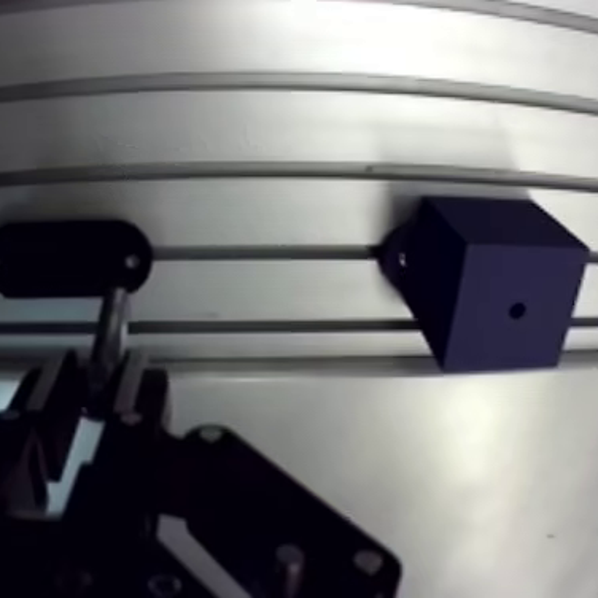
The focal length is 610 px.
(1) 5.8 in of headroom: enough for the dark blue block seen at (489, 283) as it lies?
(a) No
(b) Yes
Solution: b
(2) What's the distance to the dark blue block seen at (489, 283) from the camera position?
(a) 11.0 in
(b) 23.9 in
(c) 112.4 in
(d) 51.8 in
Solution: a
